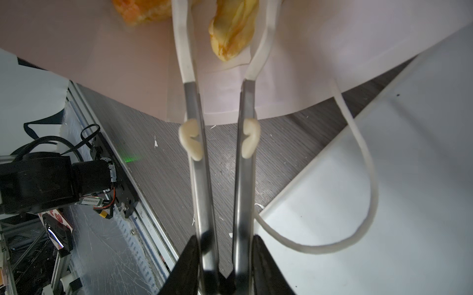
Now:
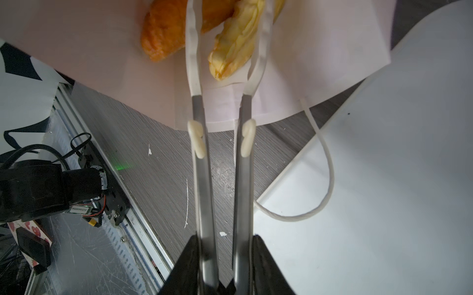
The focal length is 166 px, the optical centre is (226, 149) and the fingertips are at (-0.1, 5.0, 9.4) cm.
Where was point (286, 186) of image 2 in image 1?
[307, 186]
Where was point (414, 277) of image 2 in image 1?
out of view
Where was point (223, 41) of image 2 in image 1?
[228, 2]
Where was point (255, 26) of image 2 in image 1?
out of view
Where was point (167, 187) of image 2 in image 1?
[174, 182]
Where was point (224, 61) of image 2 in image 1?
[228, 31]
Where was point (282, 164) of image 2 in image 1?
[304, 160]
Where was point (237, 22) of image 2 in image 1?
out of view
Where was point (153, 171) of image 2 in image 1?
[159, 165]
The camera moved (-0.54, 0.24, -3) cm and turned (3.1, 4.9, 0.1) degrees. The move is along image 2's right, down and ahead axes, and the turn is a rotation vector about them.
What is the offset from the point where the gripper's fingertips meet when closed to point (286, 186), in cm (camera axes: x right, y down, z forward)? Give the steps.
Match in image 1: (307, 186)
Lens distortion: small
Corrected for the turn = (307, 186) rotated by (-3.1, -4.9, -0.1) degrees = (291, 194)
Disparity in y = 194 - 186 = 8 px, too small to triangulate
Depth by eye: about 19.9 cm
Right of the camera: about 7.3 cm
Down from the camera: about 4.2 cm
Offset = (right, down, depth) - fingertips = (7.3, 4.2, 19.9) - (-0.1, 5.0, 9.4) = (7.4, -0.8, 10.5) cm
Would closing now pinch that exact spot? no
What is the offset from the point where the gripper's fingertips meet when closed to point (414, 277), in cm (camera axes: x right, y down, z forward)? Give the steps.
Match in image 1: out of view, so can't triangulate
Depth by eye: about 15.1 cm
Right of the camera: about 17.3 cm
Down from the camera: about 10.9 cm
Offset = (right, down, depth) - fingertips = (17.3, 10.9, 15.1) - (-0.1, 5.0, 9.4) = (17.4, 5.9, 5.7) cm
Would closing now pinch that exact spot? no
